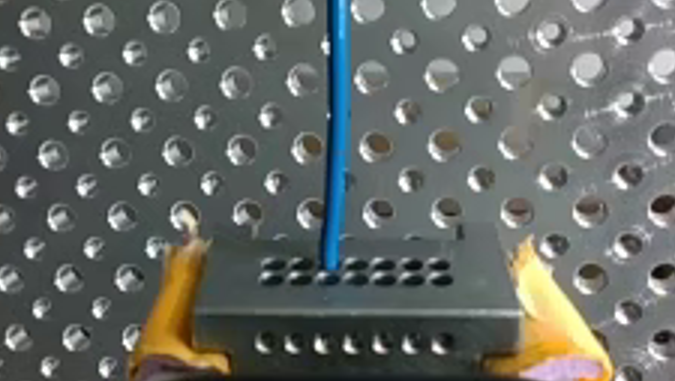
The surface at <532, 121> is at a depth of 9.9 inches.
The surface at <658, 37> is at a depth of 9.5 inches.
The surface at <535, 25> is at a depth of 9.7 inches.
The surface at <187, 220> is at a depth of 11.0 inches.
